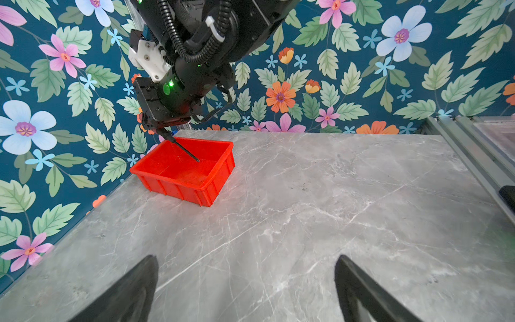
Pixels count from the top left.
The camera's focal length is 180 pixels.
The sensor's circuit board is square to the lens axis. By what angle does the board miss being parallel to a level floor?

53°

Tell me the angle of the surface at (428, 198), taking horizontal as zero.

0°

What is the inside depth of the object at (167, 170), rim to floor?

61mm

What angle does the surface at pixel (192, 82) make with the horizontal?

61°

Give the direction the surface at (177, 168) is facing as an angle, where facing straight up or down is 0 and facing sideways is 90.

0°

